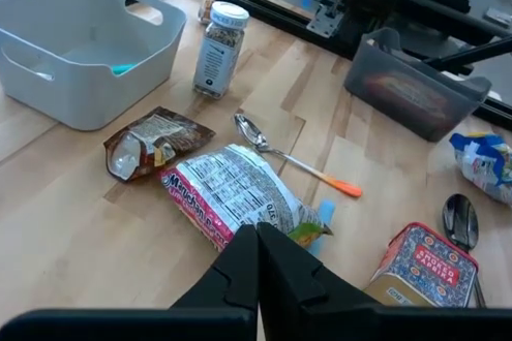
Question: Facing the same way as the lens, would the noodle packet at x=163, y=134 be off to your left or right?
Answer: Left

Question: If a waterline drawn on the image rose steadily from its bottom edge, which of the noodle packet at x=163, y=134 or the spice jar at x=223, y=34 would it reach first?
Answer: The noodle packet

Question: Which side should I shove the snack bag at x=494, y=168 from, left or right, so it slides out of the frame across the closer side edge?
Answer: Left

